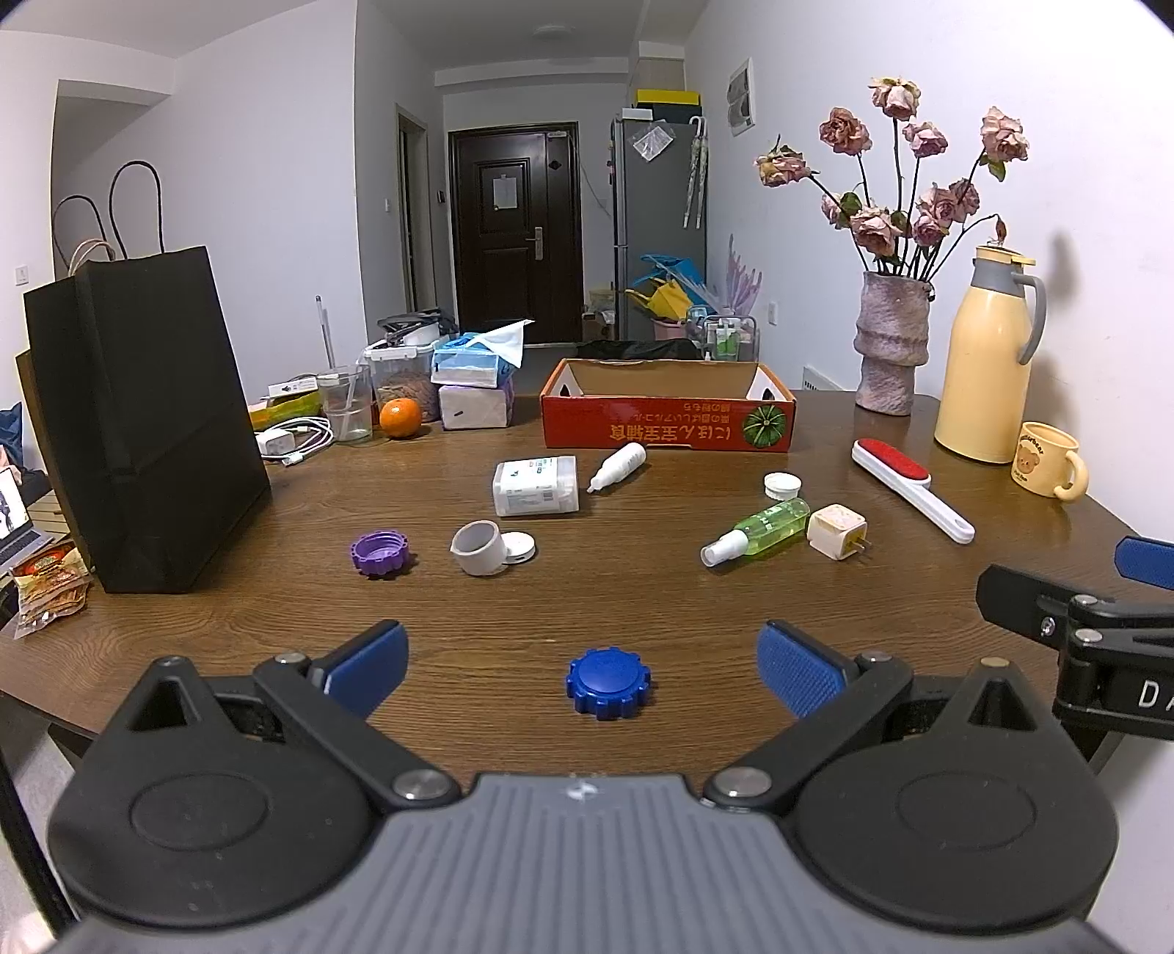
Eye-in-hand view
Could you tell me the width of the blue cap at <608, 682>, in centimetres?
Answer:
Approximately 5.4 cm
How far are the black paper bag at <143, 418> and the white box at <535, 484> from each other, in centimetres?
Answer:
Approximately 40.0 cm
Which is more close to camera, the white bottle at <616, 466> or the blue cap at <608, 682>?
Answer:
The blue cap
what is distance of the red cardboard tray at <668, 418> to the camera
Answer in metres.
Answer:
Approximately 0.690 m
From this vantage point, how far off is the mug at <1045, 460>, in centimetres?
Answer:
Approximately 54.0 cm
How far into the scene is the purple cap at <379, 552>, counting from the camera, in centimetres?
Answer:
Approximately 48.2 cm
